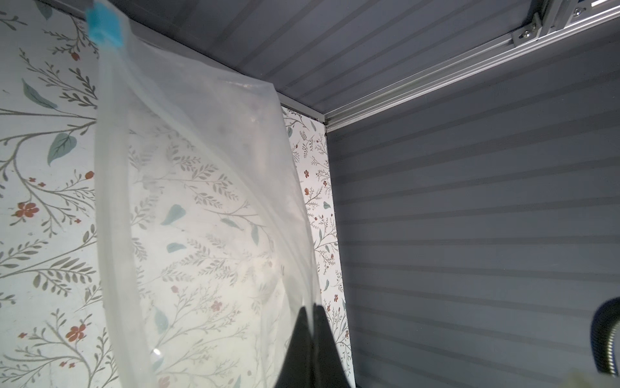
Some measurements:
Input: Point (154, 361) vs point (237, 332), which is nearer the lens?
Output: point (154, 361)
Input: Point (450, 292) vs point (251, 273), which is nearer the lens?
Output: point (251, 273)
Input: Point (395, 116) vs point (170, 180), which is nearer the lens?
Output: point (170, 180)
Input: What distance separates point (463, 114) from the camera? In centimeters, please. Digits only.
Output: 46.1
